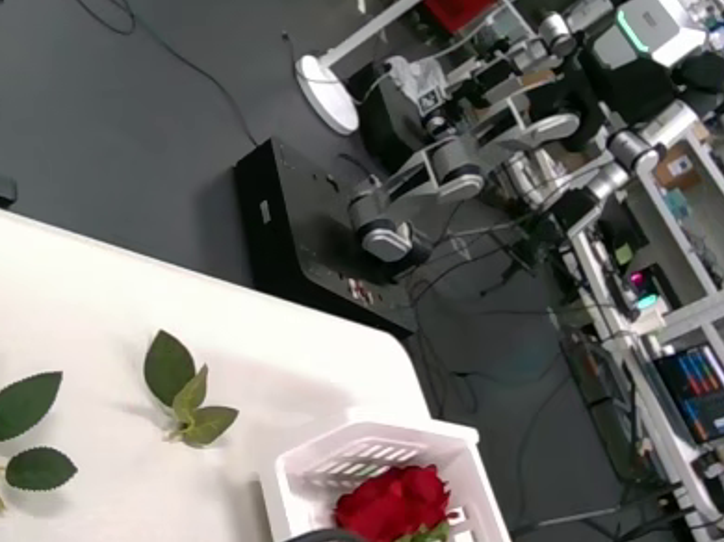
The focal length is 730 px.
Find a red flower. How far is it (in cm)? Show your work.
Pixel: (388, 507)
Edges: (377, 477), (406, 535)
Apparent span = sqrt((406 - 377)^2 + (535 - 477)^2) = 65 px
True span: about 6.0 cm
Distance from the camera = focal length * true span / apparent span = 730 * 6.0 / 65 = 67.4 cm
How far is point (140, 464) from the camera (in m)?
0.570
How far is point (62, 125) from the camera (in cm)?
198.0
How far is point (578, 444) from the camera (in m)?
4.091
